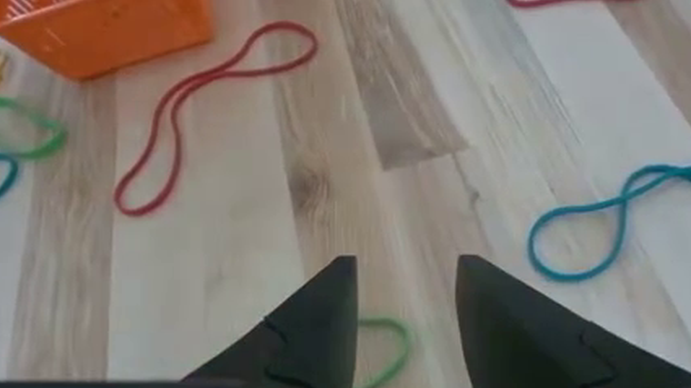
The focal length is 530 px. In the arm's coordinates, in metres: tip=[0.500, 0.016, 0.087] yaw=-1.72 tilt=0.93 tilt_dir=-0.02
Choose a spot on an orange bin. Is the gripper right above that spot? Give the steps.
Orange bin: at (93, 30)
Going straight down, the gripper lands at: (433, 379)
Gap right in the picture ≈ -0.161 m
Gap up in the picture ≈ 0.169 m
Picture right, in the arm's axes = (cos(yaw), sin(yaw)) = (cos(-1.72), sin(-1.72)) = (-0.149, -0.989)
Picture up, in the arm's axes = (-sin(yaw), cos(yaw)) = (0.989, -0.149)
Move = gap right × picture right + gap up × picture up = -0.161 × (-0.149, -0.989) + 0.169 × (0.989, -0.149) = (0.191, 0.134) m
New position = tip + move = (0.500, 0.016) + (0.191, 0.134) = (0.691, 0.150) m
Distance to move = √(0.191² + 0.134²) = 0.233 m
Lined up (within 0.02 m)? 0.233 ≥ 0.02, so no
